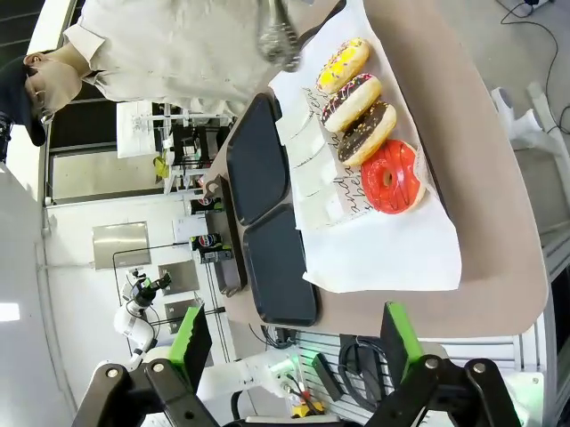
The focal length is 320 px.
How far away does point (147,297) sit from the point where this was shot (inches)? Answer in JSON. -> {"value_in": 43.4}
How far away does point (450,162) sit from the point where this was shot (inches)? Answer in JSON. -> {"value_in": 13.3}
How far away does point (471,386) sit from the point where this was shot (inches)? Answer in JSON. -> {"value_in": 3.2}
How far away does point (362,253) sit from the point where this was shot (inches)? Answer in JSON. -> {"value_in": 18.2}
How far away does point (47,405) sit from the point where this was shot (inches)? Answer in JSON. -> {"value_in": 109.4}
